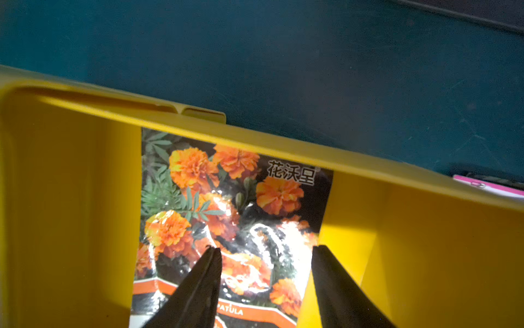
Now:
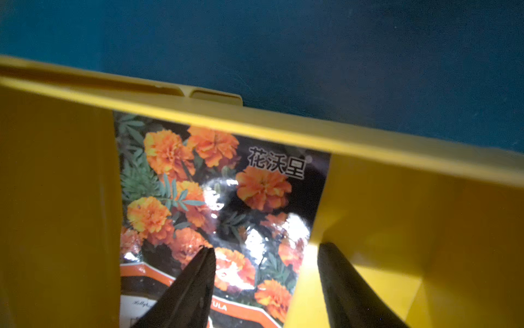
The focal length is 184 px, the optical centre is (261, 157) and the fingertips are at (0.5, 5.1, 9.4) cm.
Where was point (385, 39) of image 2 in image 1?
[344, 76]
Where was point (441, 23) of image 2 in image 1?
[384, 69]
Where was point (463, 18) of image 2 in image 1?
[399, 67]
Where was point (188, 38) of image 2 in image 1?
[176, 58]
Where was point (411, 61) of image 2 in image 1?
[363, 94]
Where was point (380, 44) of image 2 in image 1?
[340, 80]
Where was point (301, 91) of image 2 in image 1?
[277, 112]
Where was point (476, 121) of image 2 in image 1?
[409, 143]
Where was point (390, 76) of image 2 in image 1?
[347, 105]
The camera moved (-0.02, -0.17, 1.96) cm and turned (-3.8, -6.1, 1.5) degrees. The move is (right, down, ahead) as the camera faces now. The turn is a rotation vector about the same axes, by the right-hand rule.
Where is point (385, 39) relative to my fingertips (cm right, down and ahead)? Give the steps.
In image 1: (344, 76)
Lens distortion: small, but non-square pixels can throw off triangulation
Estimated depth ≈ 13.0 cm
Right of the camera ≈ 8.8 cm
Down from the camera ≈ -7.8 cm
Offset = (right, down, depth) - fingertips = (8.8, -7.8, 13.0) - (0.5, 5.1, 9.4) = (8.3, -12.9, 3.6) cm
Is that point where the fingertips would close? no
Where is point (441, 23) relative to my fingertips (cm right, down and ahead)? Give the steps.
In image 1: (384, 69)
Lens distortion: small
Corrected for the turn = (384, 69) rotated by (3.8, 6.1, -1.5) degrees = (417, 41)
Shift in x = 417 - 441 = -24 px
Pixels from centre = 417 - 261 = 156 px
Depth = (focal length · move right - pixels from centre · move ahead) / shift = (184 · (-0.02) - 156 · 1.96) / (-24) = (-3.68 - 305.76) / (-24) = -309.44 / (-24) = 12.9 cm
Right of the camera ≈ 12.8 cm
Down from the camera ≈ -8.8 cm
Offset = (right, down, depth) - fingertips = (12.8, -8.8, 12.9) - (0.5, 5.1, 9.4) = (12.3, -13.9, 3.5) cm
Is that point where the fingertips would close? no
